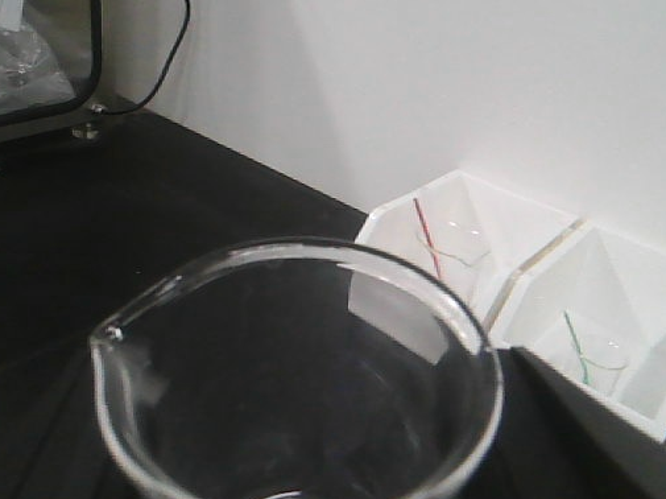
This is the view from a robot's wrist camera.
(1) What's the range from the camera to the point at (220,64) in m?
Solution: roughly 1.014 m
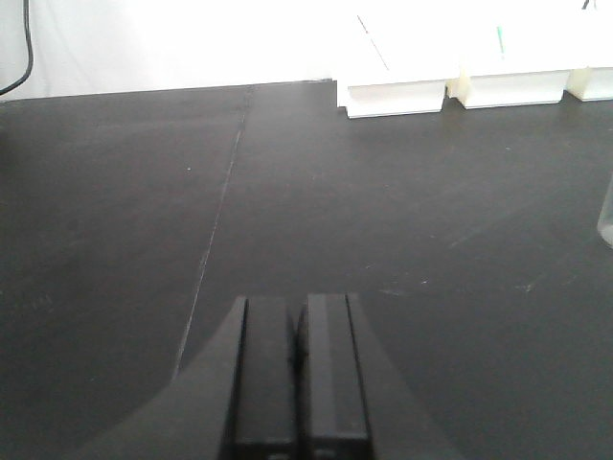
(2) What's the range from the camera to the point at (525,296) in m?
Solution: roughly 0.333 m
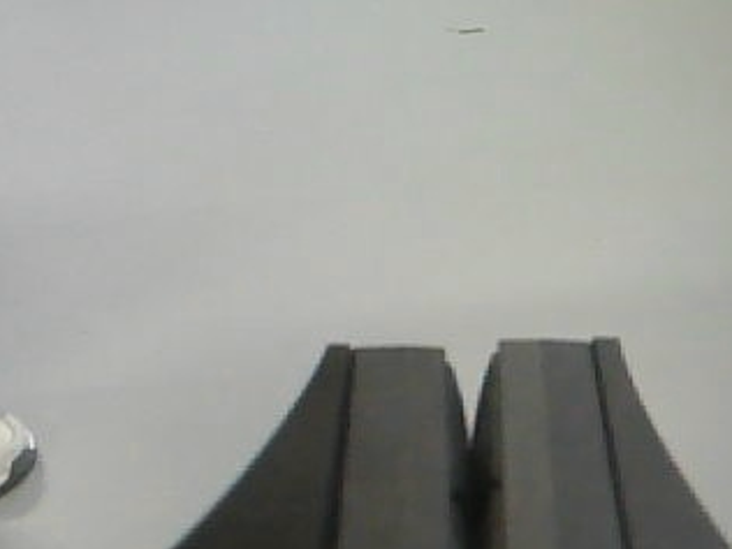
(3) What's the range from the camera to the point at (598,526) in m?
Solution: roughly 0.092 m
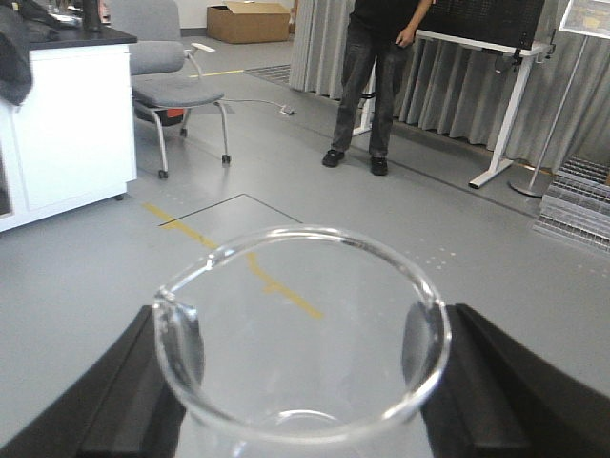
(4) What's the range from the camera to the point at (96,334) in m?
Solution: roughly 1.564 m
